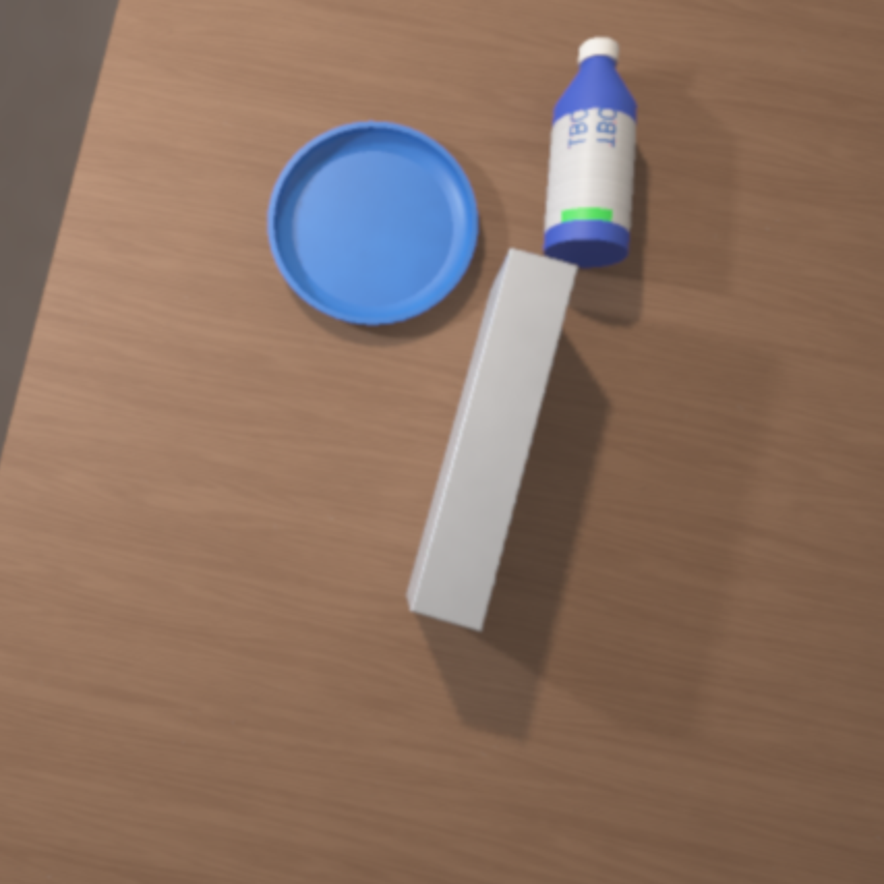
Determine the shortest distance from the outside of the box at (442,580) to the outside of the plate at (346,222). 25 mm
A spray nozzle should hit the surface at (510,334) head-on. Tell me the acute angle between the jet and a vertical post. 0 degrees
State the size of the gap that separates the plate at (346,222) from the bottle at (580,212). 52 mm
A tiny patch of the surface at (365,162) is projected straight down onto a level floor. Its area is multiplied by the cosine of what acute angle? 1 degree
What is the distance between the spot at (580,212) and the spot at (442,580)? 287 mm
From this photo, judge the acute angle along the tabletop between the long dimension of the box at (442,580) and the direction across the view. 75 degrees
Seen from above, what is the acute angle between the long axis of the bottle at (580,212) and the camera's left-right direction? 85 degrees
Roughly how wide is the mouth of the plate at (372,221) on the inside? 158 mm
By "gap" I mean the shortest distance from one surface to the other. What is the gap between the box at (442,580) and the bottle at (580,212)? 31 mm
